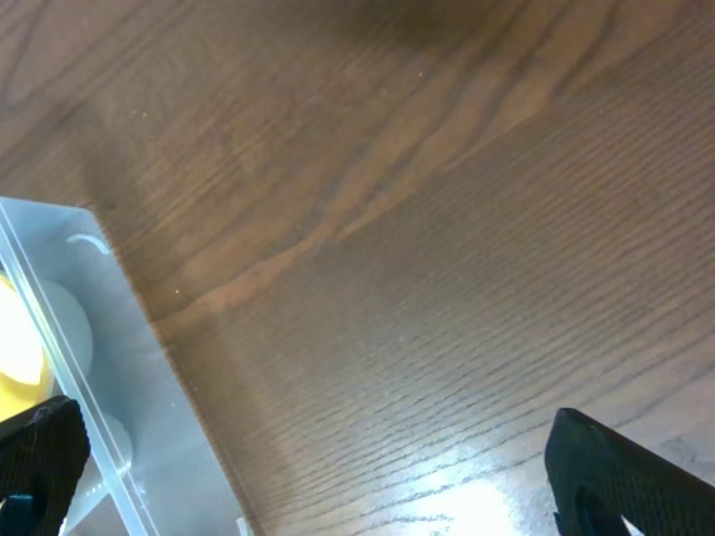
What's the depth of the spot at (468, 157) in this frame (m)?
0.276 m from the camera.

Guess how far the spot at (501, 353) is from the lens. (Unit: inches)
Roughly 11.0 in.

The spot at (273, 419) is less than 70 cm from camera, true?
yes

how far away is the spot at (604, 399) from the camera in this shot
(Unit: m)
That's 0.269 m.

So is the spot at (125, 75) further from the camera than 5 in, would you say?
yes

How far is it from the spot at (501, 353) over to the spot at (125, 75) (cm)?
They're about 31.2 cm apart.

